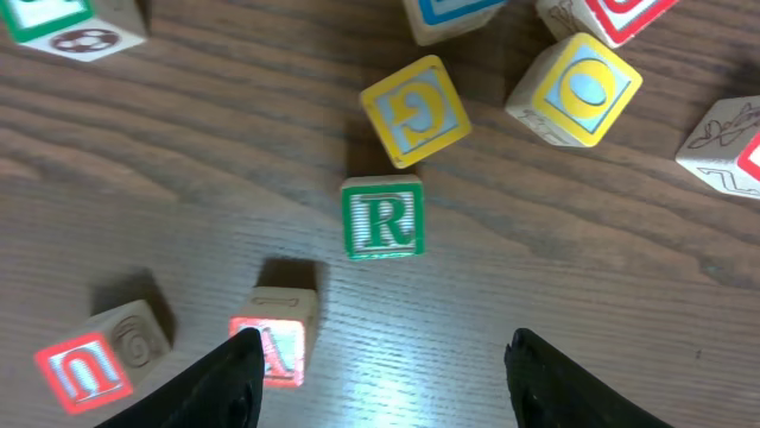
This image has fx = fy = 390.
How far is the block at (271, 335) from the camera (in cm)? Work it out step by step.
Real size ≈ 4.1 cm
Endpoints: (267, 387), (276, 287)
Size in the image = √((276 − 267)² + (387 − 287)²) = 100 px
Depth = focal length × real size / size in the image = 390 × 4.1 / 100 = 16.0 cm
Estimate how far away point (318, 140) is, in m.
0.17
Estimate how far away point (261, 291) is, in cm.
17.1
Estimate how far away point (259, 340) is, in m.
0.10
